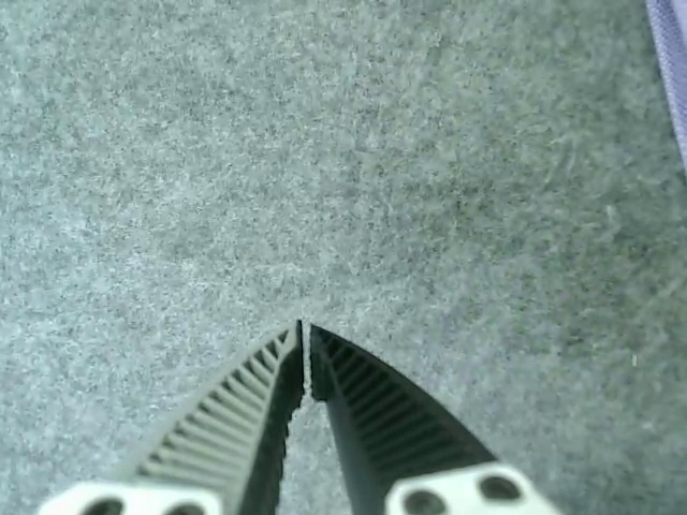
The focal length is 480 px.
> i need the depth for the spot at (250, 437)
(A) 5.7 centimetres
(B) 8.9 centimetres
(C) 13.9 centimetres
(B)
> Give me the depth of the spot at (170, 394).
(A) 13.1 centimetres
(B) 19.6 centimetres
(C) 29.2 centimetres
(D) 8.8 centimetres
(B)
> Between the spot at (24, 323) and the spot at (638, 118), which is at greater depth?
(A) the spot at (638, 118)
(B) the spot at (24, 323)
(B)
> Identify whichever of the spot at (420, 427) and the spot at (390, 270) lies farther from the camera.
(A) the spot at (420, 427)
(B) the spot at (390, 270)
(B)
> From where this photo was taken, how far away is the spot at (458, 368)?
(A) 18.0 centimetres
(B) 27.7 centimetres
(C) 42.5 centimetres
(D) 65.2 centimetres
(A)
